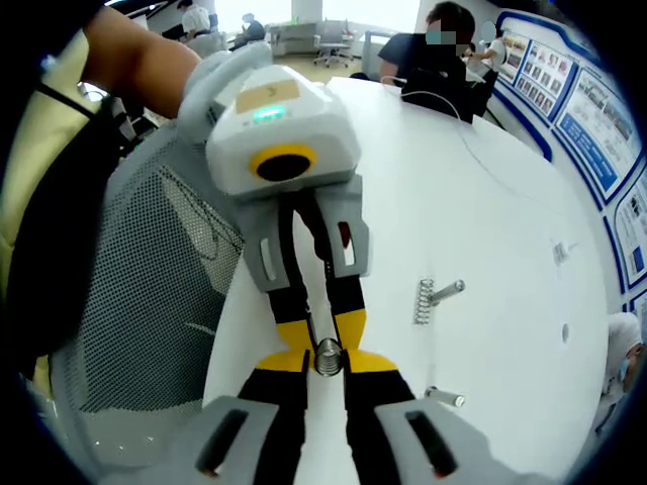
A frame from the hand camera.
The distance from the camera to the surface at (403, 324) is eight inches.
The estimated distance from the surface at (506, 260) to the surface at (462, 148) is eleven inches.
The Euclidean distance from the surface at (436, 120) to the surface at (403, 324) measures twenty inches.
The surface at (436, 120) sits sixteen inches from the camera.
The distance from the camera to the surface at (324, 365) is four inches.
